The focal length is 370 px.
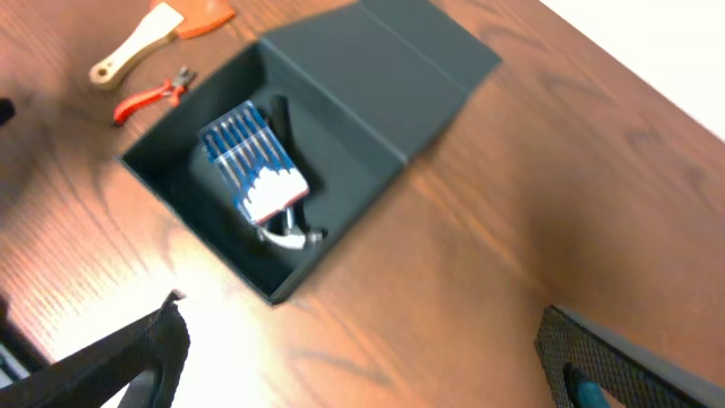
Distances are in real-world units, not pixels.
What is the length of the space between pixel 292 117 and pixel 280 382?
29.2 centimetres

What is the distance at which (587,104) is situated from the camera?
1.604 ft

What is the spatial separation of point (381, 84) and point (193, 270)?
0.287m

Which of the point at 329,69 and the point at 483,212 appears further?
the point at 483,212

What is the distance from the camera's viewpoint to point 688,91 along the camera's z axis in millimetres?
485

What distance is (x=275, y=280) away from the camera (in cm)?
39.1

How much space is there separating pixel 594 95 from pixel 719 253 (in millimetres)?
249

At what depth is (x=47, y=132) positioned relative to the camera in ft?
1.341

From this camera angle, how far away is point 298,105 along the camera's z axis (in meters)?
0.433

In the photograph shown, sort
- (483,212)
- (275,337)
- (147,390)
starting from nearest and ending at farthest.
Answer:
(147,390) < (275,337) < (483,212)

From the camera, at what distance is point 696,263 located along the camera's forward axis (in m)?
0.449

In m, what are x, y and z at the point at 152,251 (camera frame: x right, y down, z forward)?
(-0.220, 0.052, 0.389)

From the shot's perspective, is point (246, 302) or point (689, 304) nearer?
point (246, 302)

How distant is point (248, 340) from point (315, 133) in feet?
0.788

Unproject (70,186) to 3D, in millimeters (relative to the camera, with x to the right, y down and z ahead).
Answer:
(-314, -17, 397)

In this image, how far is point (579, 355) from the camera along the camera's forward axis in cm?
7.8

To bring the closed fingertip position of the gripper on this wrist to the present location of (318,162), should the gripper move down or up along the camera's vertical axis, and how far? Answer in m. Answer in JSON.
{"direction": "up", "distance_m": 0.081}

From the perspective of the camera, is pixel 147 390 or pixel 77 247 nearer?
pixel 147 390

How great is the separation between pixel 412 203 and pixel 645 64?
38.3cm

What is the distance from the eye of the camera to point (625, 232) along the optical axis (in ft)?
1.474

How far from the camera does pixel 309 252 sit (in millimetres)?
399

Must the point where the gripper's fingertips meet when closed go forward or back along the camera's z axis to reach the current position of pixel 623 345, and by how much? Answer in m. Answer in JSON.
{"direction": "back", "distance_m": 0.026}

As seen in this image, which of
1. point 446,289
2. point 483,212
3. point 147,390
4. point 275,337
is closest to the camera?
point 147,390

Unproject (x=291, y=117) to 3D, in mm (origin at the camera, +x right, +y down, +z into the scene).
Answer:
(-80, -101, 439)

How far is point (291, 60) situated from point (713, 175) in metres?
0.557

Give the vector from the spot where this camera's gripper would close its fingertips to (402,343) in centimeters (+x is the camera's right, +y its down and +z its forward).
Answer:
(4.7, 11.6, 29.7)

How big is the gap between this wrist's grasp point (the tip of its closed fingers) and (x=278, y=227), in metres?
0.304
